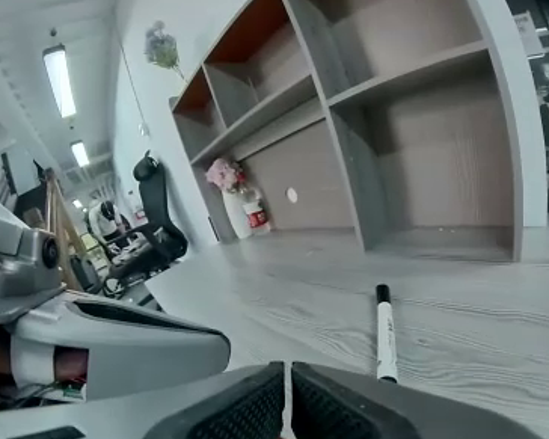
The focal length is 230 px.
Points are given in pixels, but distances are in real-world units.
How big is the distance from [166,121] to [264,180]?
919 millimetres

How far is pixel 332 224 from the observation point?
2.005 ft

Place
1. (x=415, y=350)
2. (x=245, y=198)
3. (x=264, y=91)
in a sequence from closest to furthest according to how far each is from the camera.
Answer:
(x=415, y=350) < (x=264, y=91) < (x=245, y=198)

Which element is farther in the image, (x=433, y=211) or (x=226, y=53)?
(x=226, y=53)

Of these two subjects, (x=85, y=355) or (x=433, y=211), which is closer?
(x=85, y=355)

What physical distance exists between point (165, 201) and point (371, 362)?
1664 millimetres

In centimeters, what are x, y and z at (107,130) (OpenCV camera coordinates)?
(-283.1, -159.1, 338.0)

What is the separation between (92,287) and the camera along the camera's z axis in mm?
2802

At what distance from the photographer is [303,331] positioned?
0.248 m

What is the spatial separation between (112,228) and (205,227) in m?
2.477

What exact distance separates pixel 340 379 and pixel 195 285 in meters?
0.517

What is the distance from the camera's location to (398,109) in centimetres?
38.3

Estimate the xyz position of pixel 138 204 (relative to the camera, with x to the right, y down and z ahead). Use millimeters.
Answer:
(-870, -114, 1351)

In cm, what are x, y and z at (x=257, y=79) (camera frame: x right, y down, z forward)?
(-5.2, -40.8, 62.1)

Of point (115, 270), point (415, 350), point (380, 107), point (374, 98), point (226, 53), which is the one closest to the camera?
point (415, 350)

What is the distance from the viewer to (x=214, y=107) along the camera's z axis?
0.805 meters

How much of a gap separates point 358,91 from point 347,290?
294 mm

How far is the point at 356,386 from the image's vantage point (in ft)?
0.226

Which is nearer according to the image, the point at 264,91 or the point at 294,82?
the point at 294,82

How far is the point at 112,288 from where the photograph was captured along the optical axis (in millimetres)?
2391

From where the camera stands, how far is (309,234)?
24.38 inches

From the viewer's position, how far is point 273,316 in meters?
0.300

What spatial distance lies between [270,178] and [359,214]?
0.405 metres
